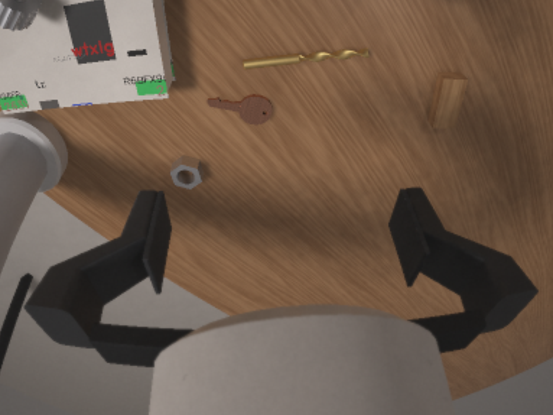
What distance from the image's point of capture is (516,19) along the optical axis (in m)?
0.241

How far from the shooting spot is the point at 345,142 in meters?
0.326

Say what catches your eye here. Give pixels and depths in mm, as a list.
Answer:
- nut (186, 178): 340 mm
- key (246, 107): 293 mm

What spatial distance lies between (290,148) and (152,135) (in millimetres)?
121

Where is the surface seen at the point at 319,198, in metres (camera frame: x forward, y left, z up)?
(0.374, -0.042, 0.008)

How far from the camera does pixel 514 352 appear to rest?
81.3 centimetres

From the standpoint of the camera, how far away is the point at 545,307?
25.00 inches

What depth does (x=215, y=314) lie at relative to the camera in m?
1.786

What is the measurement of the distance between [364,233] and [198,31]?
0.900 feet

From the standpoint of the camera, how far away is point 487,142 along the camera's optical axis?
0.331 metres

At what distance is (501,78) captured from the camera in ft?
0.923

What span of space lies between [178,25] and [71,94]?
9.5 centimetres

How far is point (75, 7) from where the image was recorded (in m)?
0.201

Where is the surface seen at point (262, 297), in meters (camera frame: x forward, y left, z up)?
(0.502, 0.019, -0.120)
